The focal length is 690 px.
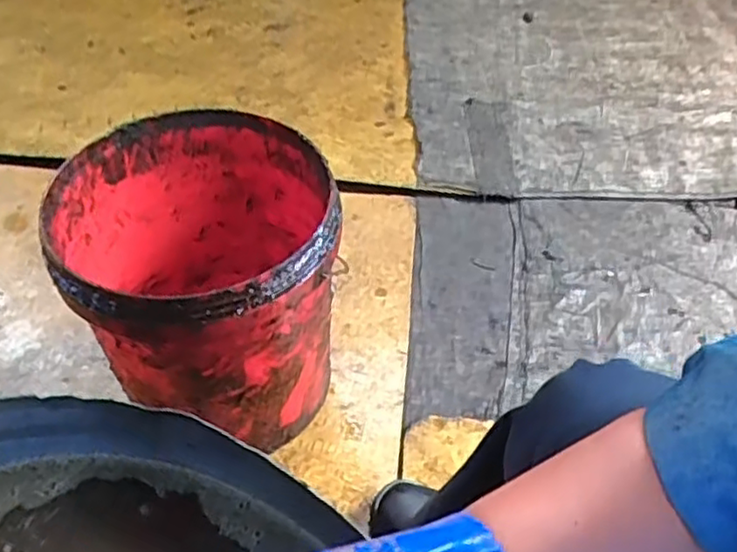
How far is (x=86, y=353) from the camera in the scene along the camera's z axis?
3.147 feet

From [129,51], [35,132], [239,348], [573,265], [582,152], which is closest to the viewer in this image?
[239,348]

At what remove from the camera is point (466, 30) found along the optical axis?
1359 millimetres

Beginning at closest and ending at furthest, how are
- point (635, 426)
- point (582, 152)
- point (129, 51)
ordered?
point (635, 426) < point (582, 152) < point (129, 51)

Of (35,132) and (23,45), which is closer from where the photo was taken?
(35,132)

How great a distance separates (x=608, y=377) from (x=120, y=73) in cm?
134.6

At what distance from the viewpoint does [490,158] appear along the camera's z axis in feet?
3.76

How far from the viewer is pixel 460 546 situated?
11.81 inches

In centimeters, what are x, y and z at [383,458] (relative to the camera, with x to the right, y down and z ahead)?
(1.9, 22.7, 86.1)

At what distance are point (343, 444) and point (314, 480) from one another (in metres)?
0.06

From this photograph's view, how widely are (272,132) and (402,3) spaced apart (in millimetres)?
795

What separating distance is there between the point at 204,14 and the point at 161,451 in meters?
1.33

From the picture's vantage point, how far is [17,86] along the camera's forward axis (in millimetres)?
1469

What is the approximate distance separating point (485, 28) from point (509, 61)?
0.12 m

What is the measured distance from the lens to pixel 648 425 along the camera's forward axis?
1.048 feet

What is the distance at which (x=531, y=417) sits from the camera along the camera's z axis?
1.371 feet

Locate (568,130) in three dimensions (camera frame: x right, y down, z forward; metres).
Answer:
(0.342, -0.249, 1.185)

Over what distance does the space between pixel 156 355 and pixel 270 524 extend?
253 mm

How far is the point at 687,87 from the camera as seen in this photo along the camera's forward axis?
1255mm

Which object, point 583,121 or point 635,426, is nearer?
point 635,426

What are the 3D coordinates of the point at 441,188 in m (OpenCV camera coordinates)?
(0.117, -0.141, 1.111)

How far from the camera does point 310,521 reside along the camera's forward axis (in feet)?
1.61

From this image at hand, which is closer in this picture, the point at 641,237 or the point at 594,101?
the point at 641,237
